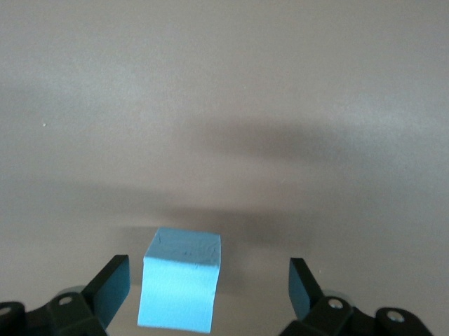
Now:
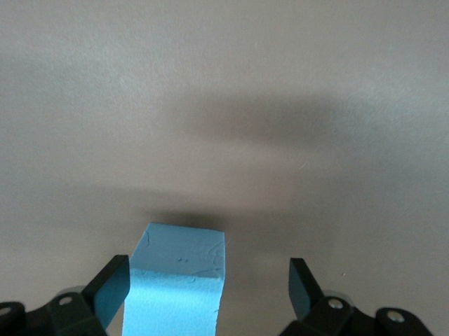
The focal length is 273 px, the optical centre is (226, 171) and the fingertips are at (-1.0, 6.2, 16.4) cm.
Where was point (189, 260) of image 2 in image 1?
[192, 253]
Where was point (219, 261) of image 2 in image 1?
[216, 255]
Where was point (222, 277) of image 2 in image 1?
[218, 266]
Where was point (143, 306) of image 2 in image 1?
[156, 288]
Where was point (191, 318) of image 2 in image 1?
[193, 298]
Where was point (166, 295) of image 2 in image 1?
[174, 279]
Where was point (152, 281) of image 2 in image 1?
[164, 267]
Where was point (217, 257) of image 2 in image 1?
[215, 252]
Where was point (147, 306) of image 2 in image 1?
[160, 288]
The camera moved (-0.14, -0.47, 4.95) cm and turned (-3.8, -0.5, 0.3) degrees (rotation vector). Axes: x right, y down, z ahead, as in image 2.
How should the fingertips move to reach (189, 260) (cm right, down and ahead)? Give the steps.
Match in image 1: (192, 253)
Lens distortion: small
Corrected for the turn = (192, 253) rotated by (3.8, 0.5, -0.3) degrees = (195, 234)
Parallax in y = 234 - 260 = -26 px
Pixels from centre = 234 - 171 = 63 px
Depth = (focal length × move down - pixels from centre × move ahead) / parallax = (273 × (-0.47) - 63 × 4.95) / (-26) = (-128.31 - 311.85) / (-26) = -440.16 / (-26) = 16.9 cm
Right of the camera = (x - centre x) × depth / focal length = (189 - 226) × 16.9 / 273 = -2.3 cm
Down from the camera = (y - centre y) × depth / focal length = (260 - 171) × 16.9 / 273 = 5.5 cm
From the fingertips = (right, down, depth) - fingertips = (-2.3, 5.5, 16.9) - (-1.0, 6.2, 16.4) = (-1.3, -0.7, 0.5) cm
Between the fingers? maybe
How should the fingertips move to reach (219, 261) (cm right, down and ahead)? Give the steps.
Match in image 1: (216, 255)
Lens distortion: small
Corrected for the turn = (216, 255) rotated by (3.8, 0.5, -0.3) degrees = (219, 236)
Parallax in y = 236 - 261 = -25 px
Pixels from centre = 236 - 171 = 65 px
Depth = (focal length × move down - pixels from centre × move ahead) / parallax = (273 × (-0.47) - 65 × 4.95) / (-25) = (-128.31 - 321.75) / (-25) = -450.06 / (-25) = 18.0 cm
Right of the camera = (x - centre x) × depth / focal length = (219 - 226) × 18.0 / 273 = -0.5 cm
Down from the camera = (y - centre y) × depth / focal length = (261 - 171) × 18.0 / 273 = 5.9 cm
From the fingertips = (right, down, depth) - fingertips = (-0.5, 5.9, 18.0) - (-1.0, 6.2, 16.4) = (0.5, -0.3, 1.6) cm
Between the fingers? no
